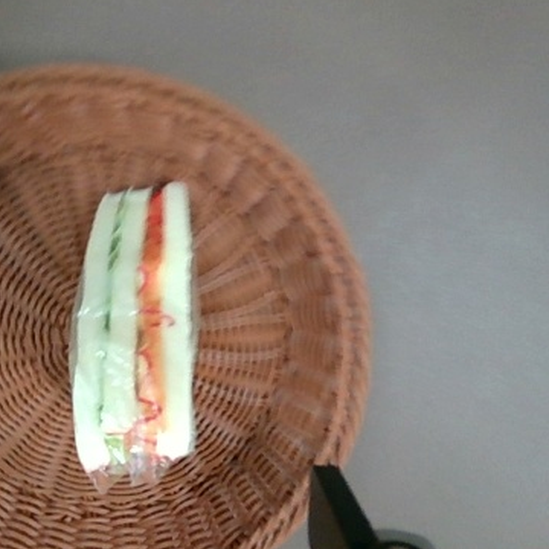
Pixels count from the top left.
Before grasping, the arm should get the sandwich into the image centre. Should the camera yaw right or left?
left
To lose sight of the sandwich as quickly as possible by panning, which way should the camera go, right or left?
right
